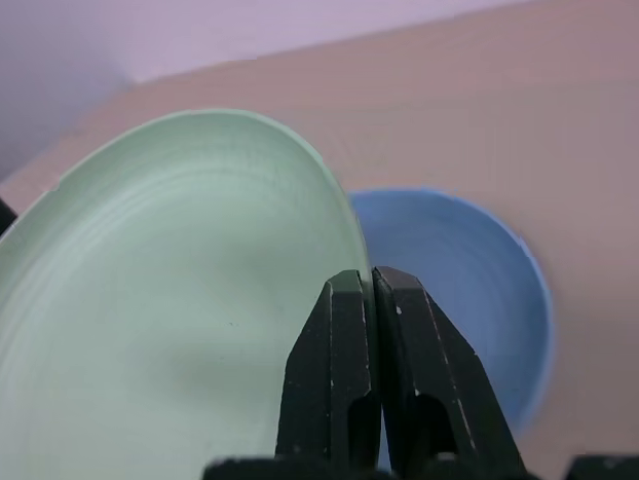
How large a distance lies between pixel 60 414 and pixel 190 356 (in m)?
0.066

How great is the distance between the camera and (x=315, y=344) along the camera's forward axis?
7.0 centimetres

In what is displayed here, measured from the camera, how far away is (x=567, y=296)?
0.191 m

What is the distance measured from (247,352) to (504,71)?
344mm

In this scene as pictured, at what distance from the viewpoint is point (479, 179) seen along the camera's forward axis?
0.270 metres

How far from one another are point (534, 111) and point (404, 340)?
0.295 m

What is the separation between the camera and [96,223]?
0.183m

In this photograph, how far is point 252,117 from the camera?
0.144 meters

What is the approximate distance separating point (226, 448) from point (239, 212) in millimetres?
79

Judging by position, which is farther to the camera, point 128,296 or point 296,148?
point 128,296

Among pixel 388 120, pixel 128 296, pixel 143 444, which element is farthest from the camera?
pixel 388 120

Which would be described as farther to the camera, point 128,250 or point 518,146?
point 518,146

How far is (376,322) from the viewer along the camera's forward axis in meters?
0.083

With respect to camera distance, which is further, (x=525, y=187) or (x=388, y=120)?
(x=388, y=120)

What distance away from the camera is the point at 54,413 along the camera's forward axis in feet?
0.517

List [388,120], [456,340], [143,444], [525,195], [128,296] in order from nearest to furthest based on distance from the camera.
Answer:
[456,340] → [143,444] → [128,296] → [525,195] → [388,120]

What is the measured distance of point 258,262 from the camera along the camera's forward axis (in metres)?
0.139

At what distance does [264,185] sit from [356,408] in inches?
3.88

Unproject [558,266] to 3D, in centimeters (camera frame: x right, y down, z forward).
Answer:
(12.0, 1.3, 20.3)

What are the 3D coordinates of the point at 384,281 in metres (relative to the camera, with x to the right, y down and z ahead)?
(0.014, 0.009, 0.087)

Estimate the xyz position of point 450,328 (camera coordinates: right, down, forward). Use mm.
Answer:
(24, 16, 73)

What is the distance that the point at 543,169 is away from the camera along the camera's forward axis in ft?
0.838

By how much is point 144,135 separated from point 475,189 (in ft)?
0.657
